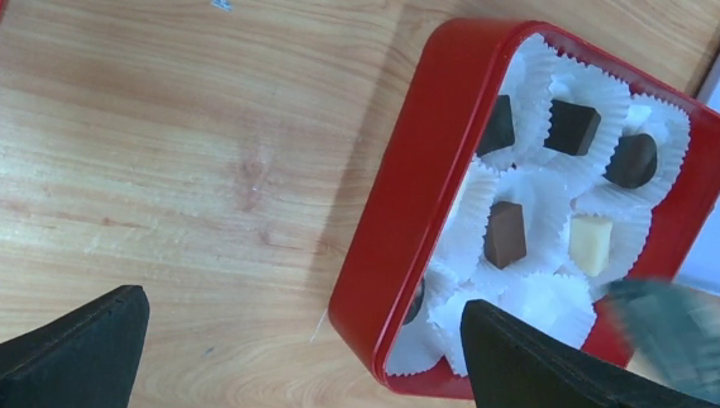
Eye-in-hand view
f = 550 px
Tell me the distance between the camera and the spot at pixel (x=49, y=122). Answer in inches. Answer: I'd say 8.4in.
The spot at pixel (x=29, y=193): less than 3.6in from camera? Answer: no
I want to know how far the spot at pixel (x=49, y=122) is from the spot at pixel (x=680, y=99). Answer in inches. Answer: About 11.8in.
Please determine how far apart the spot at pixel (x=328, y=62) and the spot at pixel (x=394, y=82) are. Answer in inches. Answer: Somewhere around 1.5in.
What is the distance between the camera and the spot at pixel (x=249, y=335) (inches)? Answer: I'd estimate 11.3in.
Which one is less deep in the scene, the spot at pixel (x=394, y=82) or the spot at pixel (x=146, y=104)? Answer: The spot at pixel (x=146, y=104) is closer to the camera.
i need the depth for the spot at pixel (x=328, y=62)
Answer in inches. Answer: 10.3in, roughly.
